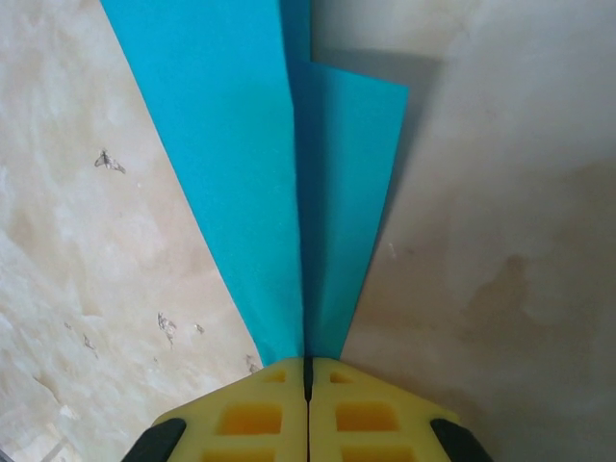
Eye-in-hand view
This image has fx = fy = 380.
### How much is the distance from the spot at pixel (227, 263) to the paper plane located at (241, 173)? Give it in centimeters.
2.4

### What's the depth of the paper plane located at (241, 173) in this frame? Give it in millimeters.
84

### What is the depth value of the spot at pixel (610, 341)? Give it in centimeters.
6.0

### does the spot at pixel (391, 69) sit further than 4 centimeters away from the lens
Yep.

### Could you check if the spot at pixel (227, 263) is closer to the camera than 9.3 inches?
Yep.

